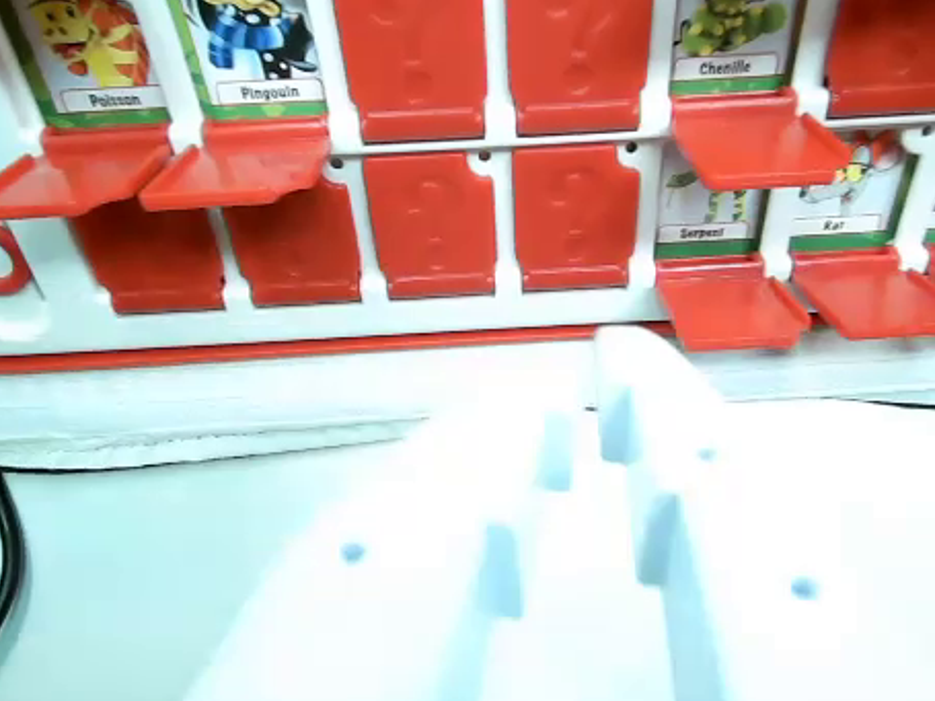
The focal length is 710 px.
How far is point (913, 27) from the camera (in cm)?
14.1
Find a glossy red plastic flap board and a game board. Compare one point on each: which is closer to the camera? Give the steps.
Glossy red plastic flap board: pixel (471, 120), depth ≈ 14.6 cm
Game board: pixel (471, 342), depth ≈ 18.1 cm
Depths: 14.6 < 18.1
Closer to the camera: glossy red plastic flap board
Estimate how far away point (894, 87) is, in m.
0.147
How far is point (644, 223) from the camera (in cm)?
16.5
